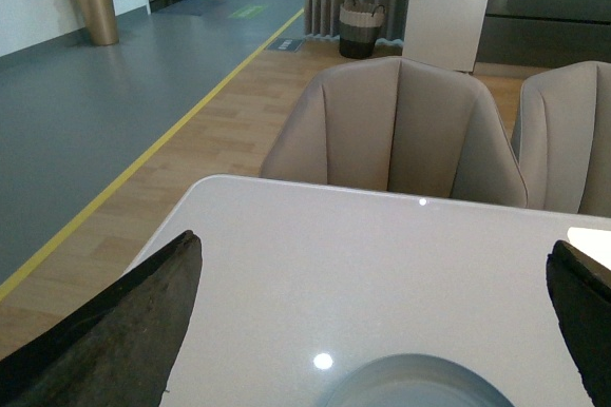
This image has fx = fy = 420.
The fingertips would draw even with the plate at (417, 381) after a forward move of 181 millimetres.
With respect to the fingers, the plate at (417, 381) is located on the right.
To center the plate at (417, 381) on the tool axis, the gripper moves 77 millimetres right and 340 millimetres down.
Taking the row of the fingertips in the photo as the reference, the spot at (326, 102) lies above it.
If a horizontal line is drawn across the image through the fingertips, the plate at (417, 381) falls below it.
